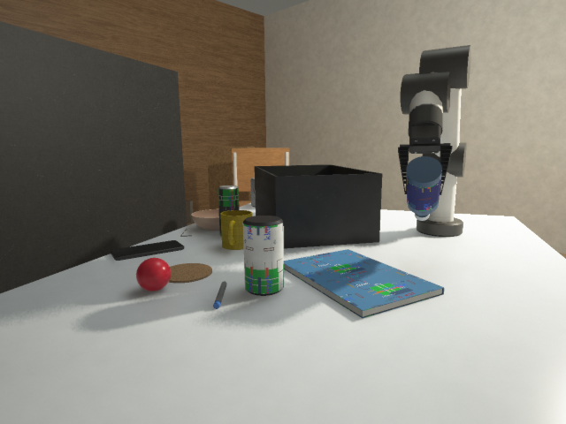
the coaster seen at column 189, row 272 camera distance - 0.691 m
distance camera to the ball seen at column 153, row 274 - 0.589 m
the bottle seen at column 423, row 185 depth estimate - 0.631 m
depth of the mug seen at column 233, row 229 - 0.838 m
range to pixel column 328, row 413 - 0.334 m
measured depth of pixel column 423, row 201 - 0.671 m
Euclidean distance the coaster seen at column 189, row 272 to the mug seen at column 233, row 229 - 0.177 m
